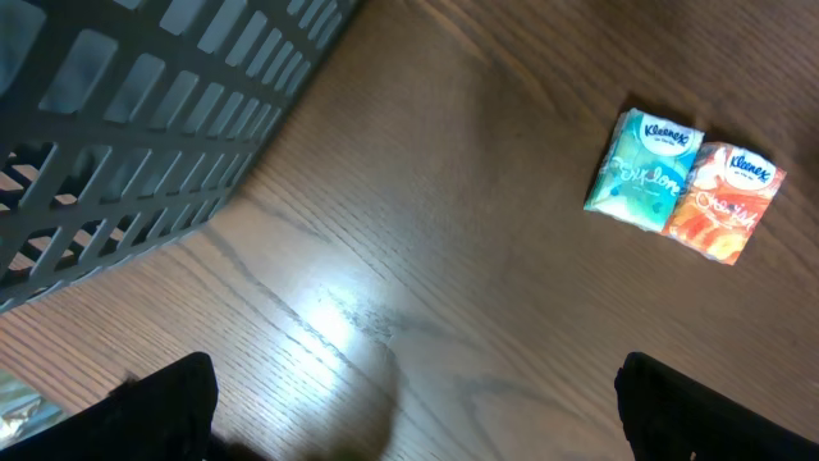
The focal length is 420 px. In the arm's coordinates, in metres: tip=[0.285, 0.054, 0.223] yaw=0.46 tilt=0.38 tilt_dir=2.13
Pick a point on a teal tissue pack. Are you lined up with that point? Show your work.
Teal tissue pack: at (635, 194)
Where the gripper would land: (423, 250)
Gap right in the picture ≈ 0.146 m
Gap up in the picture ≈ 0.045 m
Picture right, in the arm's axes = (cos(yaw), sin(yaw)) = (cos(0.46), sin(0.46)) = (0.896, 0.444)
Picture up, in the arm's axes = (-sin(yaw), cos(yaw)) = (-0.444, 0.896)
Move = gap right × picture right + gap up × picture up = 0.146 × (0.896, 0.444) + 0.045 × (-0.444, 0.896) = (0.111, 0.105) m
Target = tip + move = (0.285, 0.054) + (0.111, 0.105) = (0.396, 0.159) m
Length of the move = √(0.111² + 0.105²) = 0.153 m
Lined up (within 0.02 m)? 0.153 ≥ 0.02, so no
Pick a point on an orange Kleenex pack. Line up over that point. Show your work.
Orange Kleenex pack: at (735, 179)
Where the gripper would land: (423, 250)
Gap right in the picture ≈ 0.211 m
Gap up in the picture ≈ 0.055 m
Picture right, in the arm's axes = (cos(yaw), sin(yaw)) = (cos(0.46), sin(0.46)) = (0.896, 0.444)
Picture up, in the arm's axes = (-sin(yaw), cos(yaw)) = (-0.444, 0.896)
Move = gap right × picture right + gap up × picture up = 0.211 × (0.896, 0.444) + 0.055 × (-0.444, 0.896) = (0.165, 0.143) m
Target = tip + move = (0.285, 0.054) + (0.165, 0.143) = (0.450, 0.197) m
Length of the move = √(0.165² + 0.143²) = 0.218 m
Lined up to begin with (within 0.02 m)? 0.218 ≥ 0.02, so no
